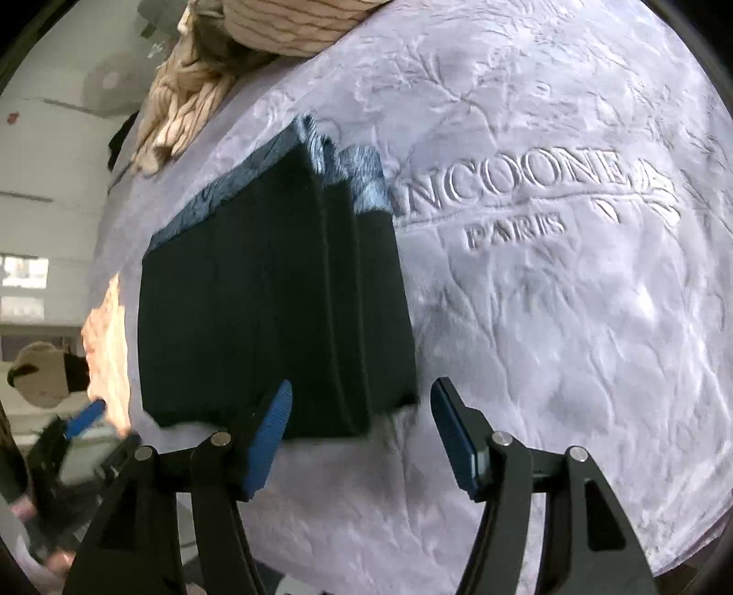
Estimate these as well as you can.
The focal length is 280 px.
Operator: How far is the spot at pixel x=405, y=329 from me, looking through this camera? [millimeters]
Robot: 152 mm
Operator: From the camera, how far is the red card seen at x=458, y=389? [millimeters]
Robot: can't see any red card
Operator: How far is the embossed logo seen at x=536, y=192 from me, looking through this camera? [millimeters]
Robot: 131 mm
